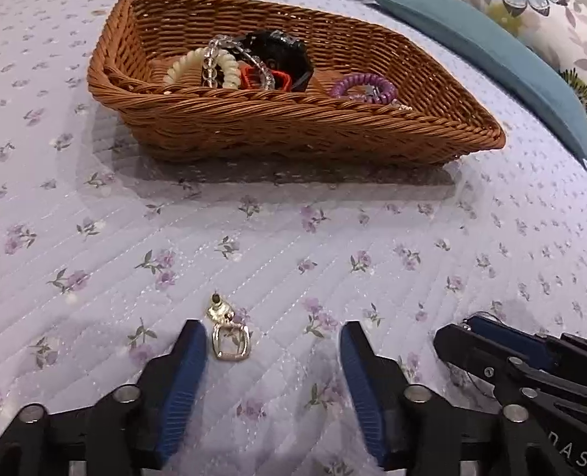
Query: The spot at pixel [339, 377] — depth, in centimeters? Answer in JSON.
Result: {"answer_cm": 13.1}
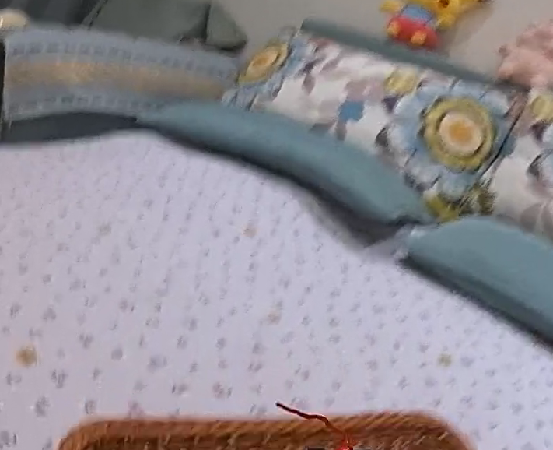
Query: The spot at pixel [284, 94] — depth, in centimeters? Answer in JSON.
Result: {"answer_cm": 114.5}
